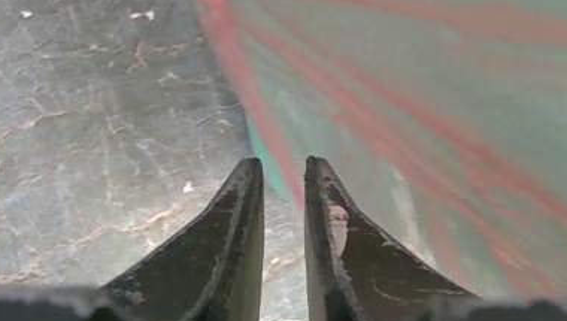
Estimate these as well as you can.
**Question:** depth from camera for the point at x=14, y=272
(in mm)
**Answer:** It's roughly 252 millimetres from the lens.

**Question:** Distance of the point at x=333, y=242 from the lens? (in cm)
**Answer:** I'd estimate 9.6 centimetres.

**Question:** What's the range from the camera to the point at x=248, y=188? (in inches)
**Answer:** It's roughly 4.8 inches from the lens.

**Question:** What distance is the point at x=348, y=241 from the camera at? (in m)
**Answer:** It's 0.097 metres away.

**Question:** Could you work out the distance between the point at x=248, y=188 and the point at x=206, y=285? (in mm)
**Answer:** About 43 millimetres, straight-line.

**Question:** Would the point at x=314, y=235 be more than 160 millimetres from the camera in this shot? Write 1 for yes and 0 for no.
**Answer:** 0

